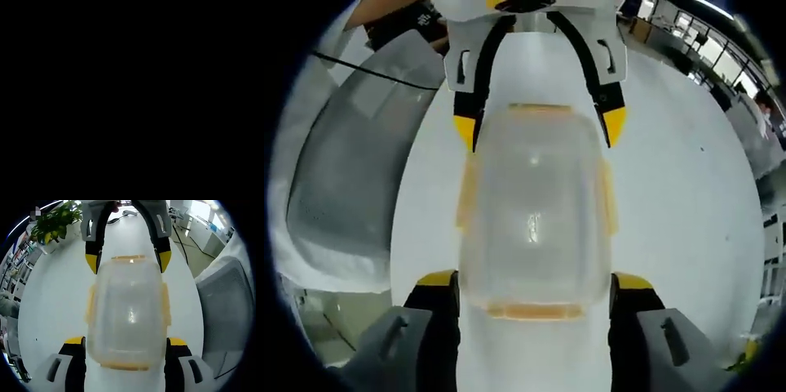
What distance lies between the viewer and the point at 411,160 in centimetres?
21.8

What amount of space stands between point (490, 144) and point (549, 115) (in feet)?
0.337

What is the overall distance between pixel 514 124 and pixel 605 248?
8.18 inches

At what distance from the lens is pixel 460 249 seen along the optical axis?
0.593 ft

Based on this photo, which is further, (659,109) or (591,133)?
(659,109)

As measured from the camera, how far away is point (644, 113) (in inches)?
10.15

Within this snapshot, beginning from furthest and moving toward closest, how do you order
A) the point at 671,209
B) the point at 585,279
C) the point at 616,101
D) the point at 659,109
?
1. the point at 659,109
2. the point at 671,209
3. the point at 585,279
4. the point at 616,101

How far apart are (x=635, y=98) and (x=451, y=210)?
0.401 meters

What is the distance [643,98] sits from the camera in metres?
0.276

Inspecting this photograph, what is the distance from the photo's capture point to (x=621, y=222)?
190 mm

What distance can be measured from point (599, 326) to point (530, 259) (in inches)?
4.78

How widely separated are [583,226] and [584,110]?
0.191 metres

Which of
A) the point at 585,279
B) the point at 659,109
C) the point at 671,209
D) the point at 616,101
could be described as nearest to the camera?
the point at 616,101

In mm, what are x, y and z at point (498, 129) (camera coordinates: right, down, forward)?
(-48, -101, 233)

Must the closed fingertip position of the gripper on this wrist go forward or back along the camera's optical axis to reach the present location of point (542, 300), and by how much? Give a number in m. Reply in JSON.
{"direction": "forward", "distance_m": 0.034}

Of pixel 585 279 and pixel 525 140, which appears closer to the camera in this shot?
pixel 585 279

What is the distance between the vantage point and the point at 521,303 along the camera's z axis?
0.528 feet

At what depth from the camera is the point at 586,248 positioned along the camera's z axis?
0.180 meters

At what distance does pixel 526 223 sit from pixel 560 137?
5.11 inches

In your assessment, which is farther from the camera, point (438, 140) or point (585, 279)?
point (438, 140)

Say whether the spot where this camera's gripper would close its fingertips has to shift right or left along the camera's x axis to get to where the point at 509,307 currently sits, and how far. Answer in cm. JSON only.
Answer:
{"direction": "left", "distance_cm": 3.4}

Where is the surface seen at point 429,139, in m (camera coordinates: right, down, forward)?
(-0.161, -0.095, 0.230)

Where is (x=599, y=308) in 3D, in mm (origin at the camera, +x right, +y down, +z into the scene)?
(80, 127, 157)

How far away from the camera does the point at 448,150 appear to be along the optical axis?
0.222 meters

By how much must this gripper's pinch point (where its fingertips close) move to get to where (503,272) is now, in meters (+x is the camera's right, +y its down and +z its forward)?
(-0.041, 0.023, 0.044)

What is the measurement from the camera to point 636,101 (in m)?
0.268

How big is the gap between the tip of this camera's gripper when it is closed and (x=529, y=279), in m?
0.052
